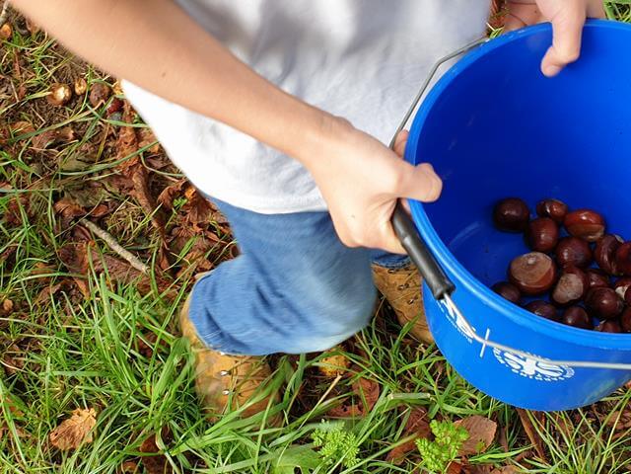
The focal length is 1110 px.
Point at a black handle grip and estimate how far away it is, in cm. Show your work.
Location: (421, 254)
Edges: (394, 208), (445, 294)
Size in the image = √((445 − 394)² + (294 − 208)²) = 100 px
True size ≈ 7.4 cm
Distance = focal length × true size ÷ size in the image = 1110 × 7.4 ÷ 100 = 82.1 cm
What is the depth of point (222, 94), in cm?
79.5
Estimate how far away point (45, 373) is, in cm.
122.8
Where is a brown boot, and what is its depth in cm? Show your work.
Location: (226, 375)
Edges: (179, 323), (275, 422)
Size in the image = √((275 − 179)² + (422 − 323)²) = 138 px
True size ≈ 14.8 cm
Distance = focal length × true size ÷ size in the image = 1110 × 14.8 ÷ 138 = 119.0 cm
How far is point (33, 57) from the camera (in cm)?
147.5
